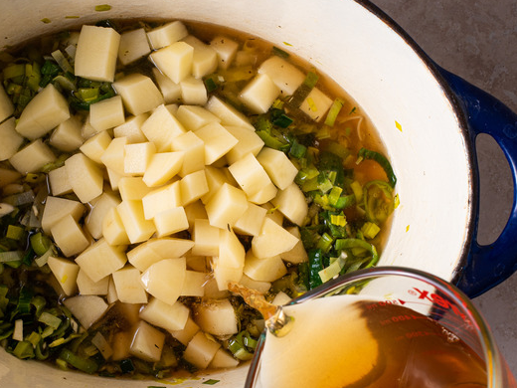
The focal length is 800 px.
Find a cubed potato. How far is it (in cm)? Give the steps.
Position in the image: (96, 53)
Edges: (93, 80), (99, 27)
Size in pixels = √((99 − 93)² + (80 − 27)²) = 53 px
Real size ≈ 2.4 cm
Distance = focal length × real size ÷ size in pixels = 800 × 2.4 ÷ 53 = 36.2 cm
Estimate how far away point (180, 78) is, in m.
0.366
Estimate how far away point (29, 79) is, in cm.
37.6
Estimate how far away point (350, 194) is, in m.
0.377
